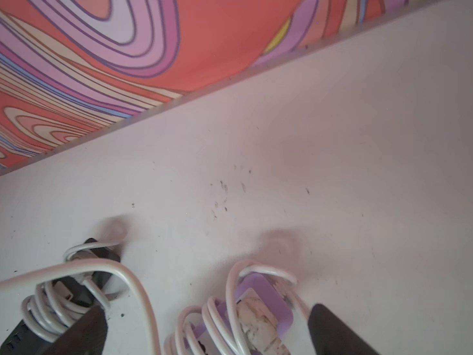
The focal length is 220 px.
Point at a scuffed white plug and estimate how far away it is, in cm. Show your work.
Position in the image: (256, 318)
Edges: (247, 341), (276, 328)
Apparent size = √((276 − 247)² + (341 − 328)²) = 32 px
True size ≈ 2.3 cm
Distance from the camera = focal length × true size / apparent size = 220 × 2.3 / 32 = 15.8 cm
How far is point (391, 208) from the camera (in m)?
0.209
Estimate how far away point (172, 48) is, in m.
0.332
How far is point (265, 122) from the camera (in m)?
0.297
